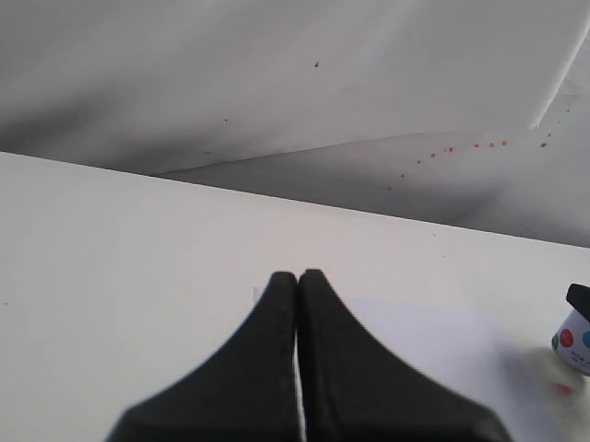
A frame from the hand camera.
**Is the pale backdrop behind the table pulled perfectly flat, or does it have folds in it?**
It has soft folds and creases in it.

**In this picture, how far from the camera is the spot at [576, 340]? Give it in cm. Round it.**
50 cm

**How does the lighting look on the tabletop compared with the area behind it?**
Bright tabletop, dimmer background

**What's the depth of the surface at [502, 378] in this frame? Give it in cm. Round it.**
51 cm

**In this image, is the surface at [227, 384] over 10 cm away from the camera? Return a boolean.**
false

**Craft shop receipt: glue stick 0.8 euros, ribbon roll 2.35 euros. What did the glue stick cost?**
0.8 euros

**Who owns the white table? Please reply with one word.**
Unknown

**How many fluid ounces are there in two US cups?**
Two US cups hold 16 US fluid ounces.

